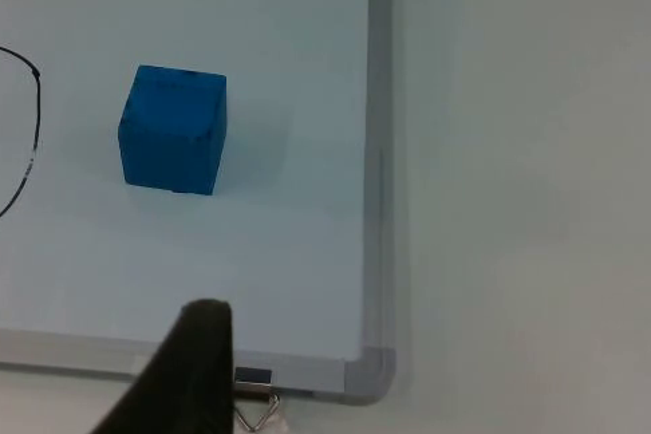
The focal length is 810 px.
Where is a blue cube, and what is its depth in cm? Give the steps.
Location: (172, 129)
Opposite edges: (163, 188), (180, 70)
Span in pixels = √((180 − 163)² + (188 − 70)²) = 119 px
Real span ≈ 6.6 cm
Depth = focal length × real span / span in pixels = 810 × 6.6 / 119 = 44.9 cm
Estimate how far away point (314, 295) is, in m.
0.413
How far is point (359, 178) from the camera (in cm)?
46.0
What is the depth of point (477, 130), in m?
0.489
